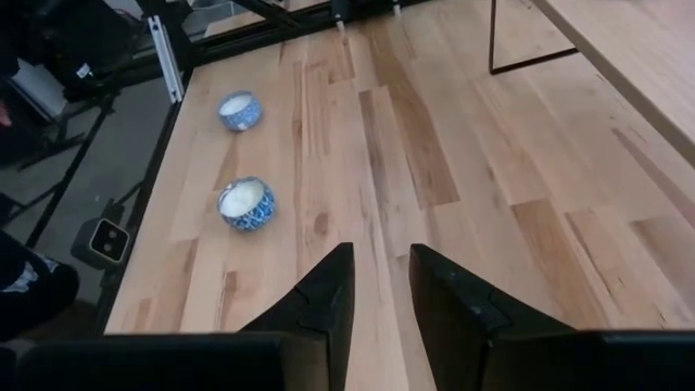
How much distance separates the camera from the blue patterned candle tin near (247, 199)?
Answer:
399mm.
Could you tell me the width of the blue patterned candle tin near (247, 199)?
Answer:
60mm.
